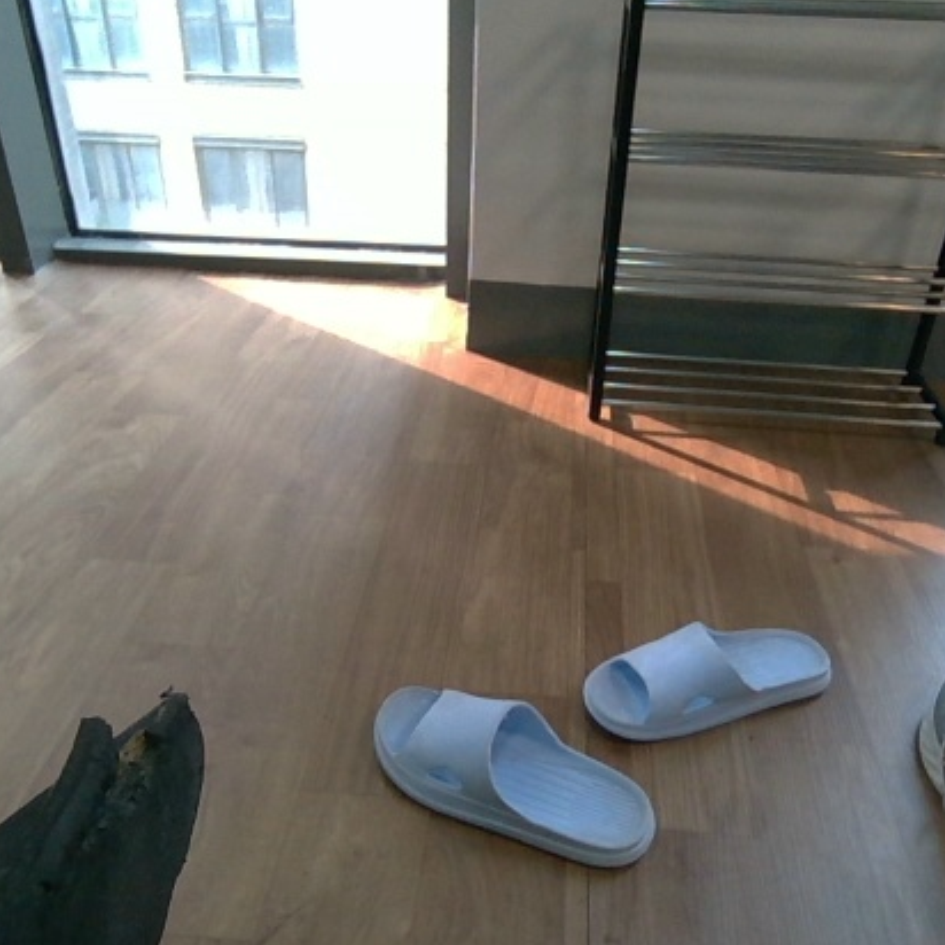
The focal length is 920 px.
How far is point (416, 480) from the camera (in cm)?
113.9
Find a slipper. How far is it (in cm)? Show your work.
Location: (480, 762)
Endpoints: (378, 720), (654, 819)
Span in the image = sqrt((654 - 378)^2 + (819 - 720)^2) = 293 px
Physical span: about 24.3 cm
Distance from the camera = focal length * physical span / span in the image = 920 * 24.3 / 293 = 76.3 cm
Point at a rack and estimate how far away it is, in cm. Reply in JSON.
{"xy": [904, 280], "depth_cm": 139.2}
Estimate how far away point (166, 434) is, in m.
1.235
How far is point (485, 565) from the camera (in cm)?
97.9
